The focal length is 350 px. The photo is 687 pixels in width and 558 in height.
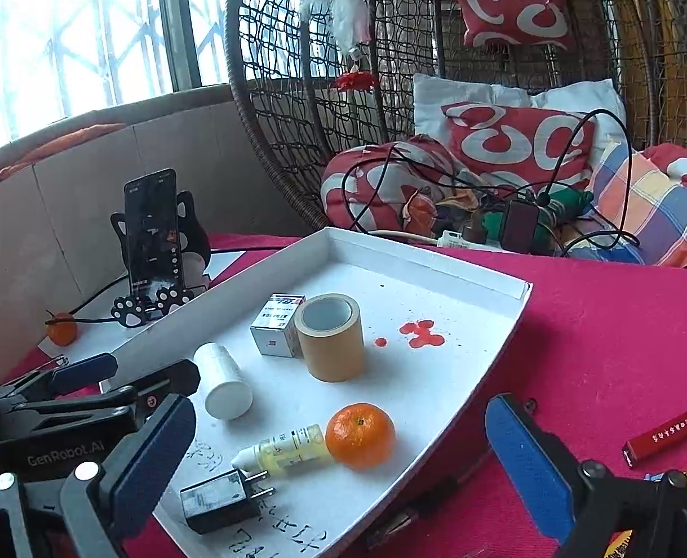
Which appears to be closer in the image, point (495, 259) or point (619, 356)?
point (619, 356)

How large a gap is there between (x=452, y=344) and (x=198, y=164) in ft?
1.898

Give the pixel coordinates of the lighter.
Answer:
[663, 436]

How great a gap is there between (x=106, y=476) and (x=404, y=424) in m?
0.188

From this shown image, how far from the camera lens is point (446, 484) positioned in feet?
0.541

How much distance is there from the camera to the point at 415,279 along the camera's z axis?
13.72 inches

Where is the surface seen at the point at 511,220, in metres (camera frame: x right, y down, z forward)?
(0.206, -0.074, 0.388)

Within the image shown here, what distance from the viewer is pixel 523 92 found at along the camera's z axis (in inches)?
29.50

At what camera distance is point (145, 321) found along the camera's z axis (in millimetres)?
339

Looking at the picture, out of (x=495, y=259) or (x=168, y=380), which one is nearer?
(x=168, y=380)

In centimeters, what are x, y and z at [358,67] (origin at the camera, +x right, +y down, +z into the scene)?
(3.0, -41.7, 59.0)

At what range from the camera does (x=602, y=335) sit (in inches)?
9.44

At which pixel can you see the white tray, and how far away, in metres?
(485,330), 0.276 metres

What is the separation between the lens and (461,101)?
753 mm

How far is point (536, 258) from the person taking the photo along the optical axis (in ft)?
1.192

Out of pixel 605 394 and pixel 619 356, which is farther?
pixel 619 356

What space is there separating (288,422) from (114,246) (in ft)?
1.443

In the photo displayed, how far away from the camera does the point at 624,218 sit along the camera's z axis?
0.409 meters

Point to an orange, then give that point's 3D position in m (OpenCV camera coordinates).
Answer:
[359, 436], at (0.009, 0.088, 0.180)

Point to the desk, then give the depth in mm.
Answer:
[626, 342], 225 mm

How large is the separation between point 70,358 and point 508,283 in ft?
1.571
